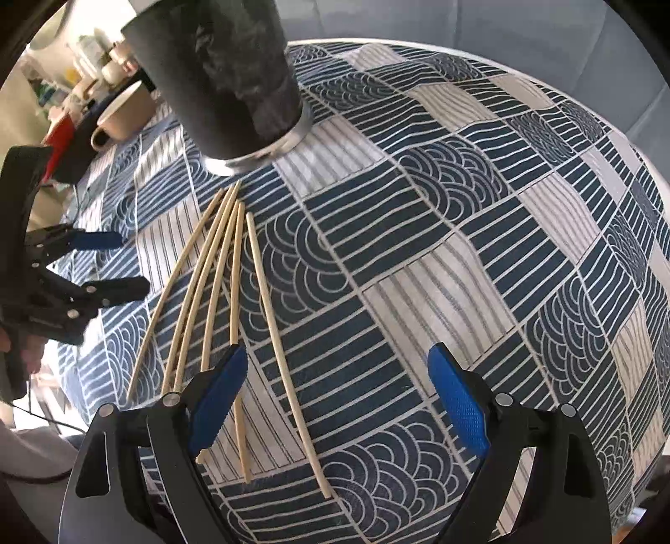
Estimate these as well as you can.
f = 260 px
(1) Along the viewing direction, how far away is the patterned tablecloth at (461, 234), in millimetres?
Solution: approx. 152 millimetres
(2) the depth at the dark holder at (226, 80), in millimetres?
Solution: approx. 118 millimetres
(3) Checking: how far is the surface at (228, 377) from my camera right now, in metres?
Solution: approx. 0.09 metres
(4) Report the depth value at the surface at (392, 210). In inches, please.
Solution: approx. 6 inches
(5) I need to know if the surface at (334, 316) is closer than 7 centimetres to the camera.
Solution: nope
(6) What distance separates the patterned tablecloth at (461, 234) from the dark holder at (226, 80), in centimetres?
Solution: approx. 18 centimetres
